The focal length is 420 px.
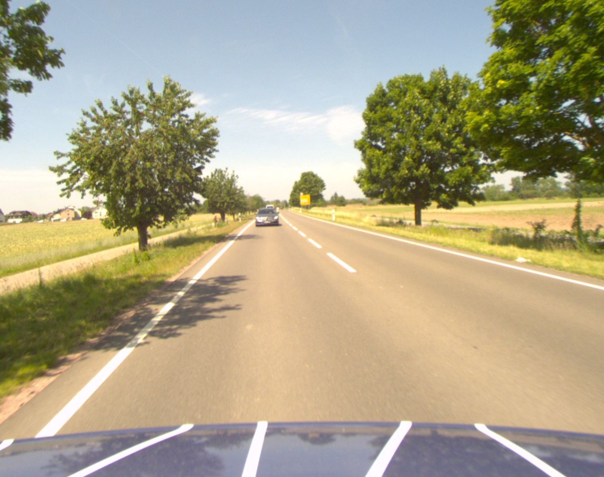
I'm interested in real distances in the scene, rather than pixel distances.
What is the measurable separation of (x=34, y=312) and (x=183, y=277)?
12.1ft

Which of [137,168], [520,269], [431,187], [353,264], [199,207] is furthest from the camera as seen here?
[431,187]

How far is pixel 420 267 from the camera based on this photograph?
10.9 metres

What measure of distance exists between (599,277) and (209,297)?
25.7 feet

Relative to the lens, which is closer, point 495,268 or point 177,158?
point 495,268

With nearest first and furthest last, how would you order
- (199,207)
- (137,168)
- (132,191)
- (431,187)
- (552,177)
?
(552,177)
(137,168)
(132,191)
(199,207)
(431,187)

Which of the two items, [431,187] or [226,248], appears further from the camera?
[431,187]

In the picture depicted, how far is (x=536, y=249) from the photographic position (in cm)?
1353

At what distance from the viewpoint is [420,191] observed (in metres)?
24.9

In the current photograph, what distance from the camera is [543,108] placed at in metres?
10.7

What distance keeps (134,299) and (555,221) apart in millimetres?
38283

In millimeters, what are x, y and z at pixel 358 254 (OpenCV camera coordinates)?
(1723, 483, 13980)

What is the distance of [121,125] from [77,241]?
10245mm

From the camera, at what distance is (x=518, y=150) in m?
13.8

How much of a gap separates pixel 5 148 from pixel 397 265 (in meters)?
9.07

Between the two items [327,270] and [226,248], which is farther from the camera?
[226,248]

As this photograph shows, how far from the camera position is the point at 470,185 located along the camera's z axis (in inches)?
952

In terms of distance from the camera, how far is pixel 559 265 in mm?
10893

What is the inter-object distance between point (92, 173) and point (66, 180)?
2054mm

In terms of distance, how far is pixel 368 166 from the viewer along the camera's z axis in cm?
2678

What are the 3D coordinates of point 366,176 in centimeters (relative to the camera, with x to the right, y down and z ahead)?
(387, -395, 2695)

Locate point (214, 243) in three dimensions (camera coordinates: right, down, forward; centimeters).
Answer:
(-426, 22, 1995)

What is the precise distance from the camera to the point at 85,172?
17.8 meters
